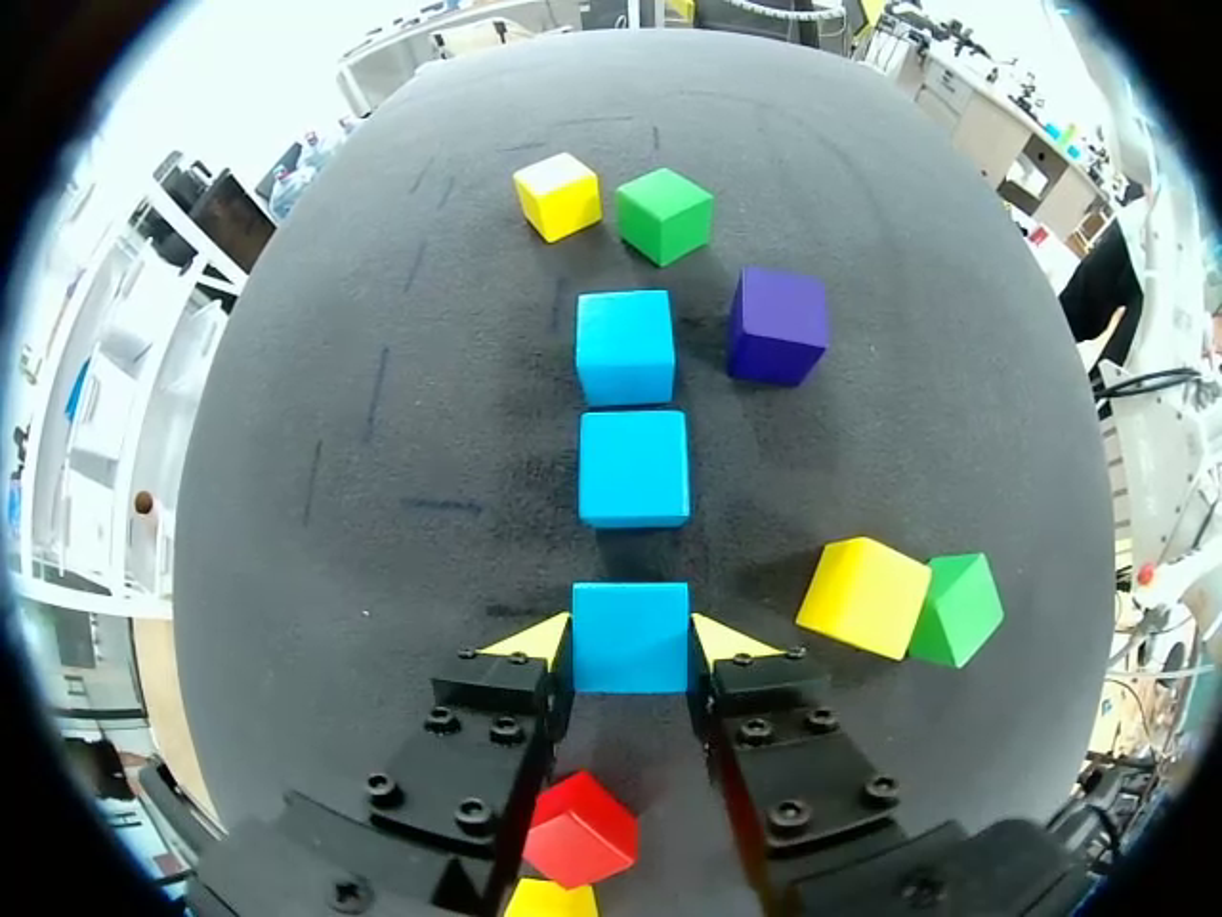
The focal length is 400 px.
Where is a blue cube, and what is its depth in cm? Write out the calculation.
Pixel: (634, 449)
Edges: (579, 469), (688, 469)
Apparent size = 688 - 579 = 109 px
True size: about 3.0 cm
Depth = focal length * true size / apparent size = 400 * 3.0 / 109 = 11.0 cm
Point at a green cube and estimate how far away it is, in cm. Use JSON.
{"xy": [663, 209], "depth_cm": 13.7}
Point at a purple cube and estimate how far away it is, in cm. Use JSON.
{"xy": [778, 319], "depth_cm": 12.1}
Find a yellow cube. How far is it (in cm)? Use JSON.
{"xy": [863, 600], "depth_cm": 9.7}
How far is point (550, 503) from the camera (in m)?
0.140
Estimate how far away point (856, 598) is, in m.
0.098
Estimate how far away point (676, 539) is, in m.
0.134
